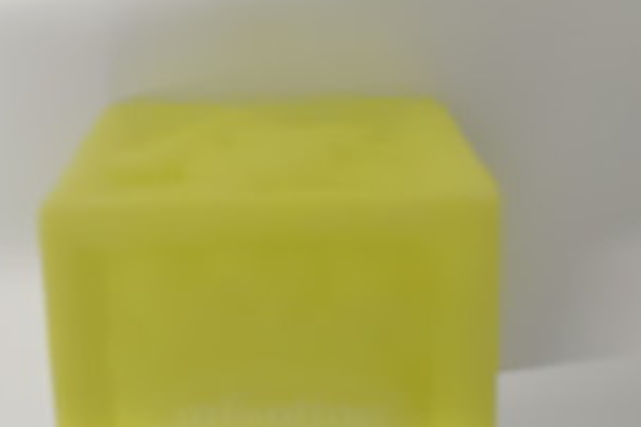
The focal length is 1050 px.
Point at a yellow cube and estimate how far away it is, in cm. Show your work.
Location: (275, 269)
Endpoints: (52, 354), (495, 349)
Apparent size = √((495 − 52)² + (354 − 349)²) = 443 px
Real size ≈ 5.3 cm
Distance = focal length × real size ÷ apparent size = 1050 × 5.3 ÷ 443 = 12.6 cm
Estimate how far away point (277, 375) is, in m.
0.13
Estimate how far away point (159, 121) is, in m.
0.16
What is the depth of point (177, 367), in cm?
12.7
